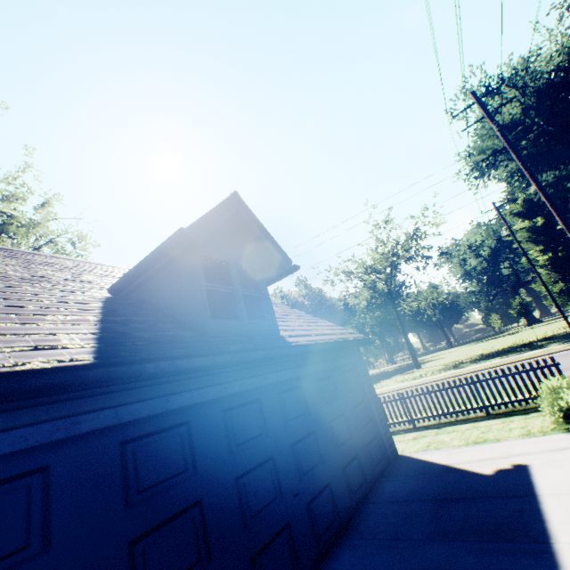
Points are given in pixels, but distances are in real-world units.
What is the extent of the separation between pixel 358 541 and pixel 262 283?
513 cm

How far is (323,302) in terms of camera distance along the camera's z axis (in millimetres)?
66438

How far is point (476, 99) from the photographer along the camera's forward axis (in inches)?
479

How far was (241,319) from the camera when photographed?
5.78 m

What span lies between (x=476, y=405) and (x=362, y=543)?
847 centimetres

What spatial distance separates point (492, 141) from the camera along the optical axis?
3612cm

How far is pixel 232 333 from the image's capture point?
5.34m

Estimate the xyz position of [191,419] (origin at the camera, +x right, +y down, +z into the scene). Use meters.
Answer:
(-1.26, 1.80, 3.81)

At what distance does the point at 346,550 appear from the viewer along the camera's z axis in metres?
4.67

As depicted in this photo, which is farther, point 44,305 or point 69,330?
point 44,305

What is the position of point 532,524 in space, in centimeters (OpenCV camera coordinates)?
(348, 337, 402)

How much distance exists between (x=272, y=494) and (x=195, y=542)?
141cm

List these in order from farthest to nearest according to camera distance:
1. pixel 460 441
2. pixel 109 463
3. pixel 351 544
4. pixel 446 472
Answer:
pixel 460 441, pixel 446 472, pixel 351 544, pixel 109 463

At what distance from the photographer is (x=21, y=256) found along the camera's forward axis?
685cm

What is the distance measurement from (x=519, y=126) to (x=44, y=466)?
4757 cm

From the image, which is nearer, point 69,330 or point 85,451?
point 85,451

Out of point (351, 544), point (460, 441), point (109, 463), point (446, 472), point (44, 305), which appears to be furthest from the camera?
point (460, 441)

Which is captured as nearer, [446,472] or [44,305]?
[44,305]

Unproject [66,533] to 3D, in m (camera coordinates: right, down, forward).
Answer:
(-1.90, 2.16, 2.48)

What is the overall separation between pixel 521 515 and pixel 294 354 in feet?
13.7

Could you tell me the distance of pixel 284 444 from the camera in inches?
196

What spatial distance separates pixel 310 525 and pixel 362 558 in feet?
2.82

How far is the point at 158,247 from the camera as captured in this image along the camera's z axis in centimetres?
476
